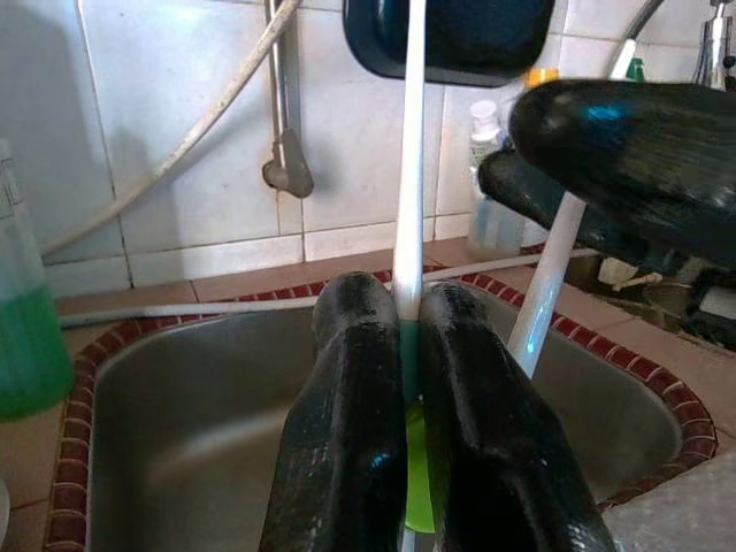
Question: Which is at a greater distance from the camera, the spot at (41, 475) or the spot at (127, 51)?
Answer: the spot at (127, 51)

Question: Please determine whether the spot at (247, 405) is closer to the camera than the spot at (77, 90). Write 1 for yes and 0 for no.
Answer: 0

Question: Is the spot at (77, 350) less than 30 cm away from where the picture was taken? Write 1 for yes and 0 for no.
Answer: 0

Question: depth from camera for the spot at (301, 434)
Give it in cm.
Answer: 6.2 cm

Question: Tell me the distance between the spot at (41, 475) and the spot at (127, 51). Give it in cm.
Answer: 35.4 cm

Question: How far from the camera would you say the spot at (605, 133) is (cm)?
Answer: 8.3 cm

